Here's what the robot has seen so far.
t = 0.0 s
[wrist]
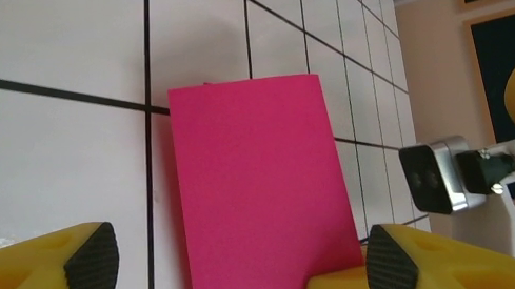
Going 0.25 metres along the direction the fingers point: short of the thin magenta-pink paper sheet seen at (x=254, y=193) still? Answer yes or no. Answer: no
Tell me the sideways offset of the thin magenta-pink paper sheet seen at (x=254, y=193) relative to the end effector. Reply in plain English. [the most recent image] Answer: The left/right displacement of the thin magenta-pink paper sheet seen at (x=254, y=193) relative to the tool tip is 0.008 metres to the right.
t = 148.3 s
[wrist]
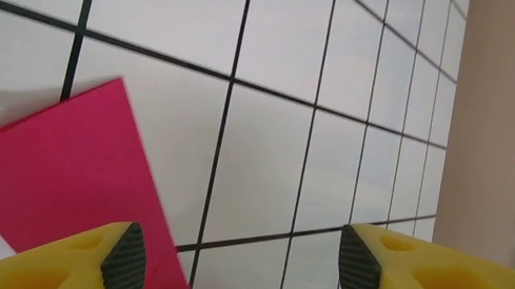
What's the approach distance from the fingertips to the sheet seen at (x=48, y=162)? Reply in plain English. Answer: Projected onto the approach axis, the distance from the fingertips to the sheet seen at (x=48, y=162) comes to 0.071 metres.
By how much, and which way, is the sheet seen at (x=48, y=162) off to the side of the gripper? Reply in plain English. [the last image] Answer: I need to move sideways to line up with the sheet seen at (x=48, y=162), and the move is 0.079 metres to the left.
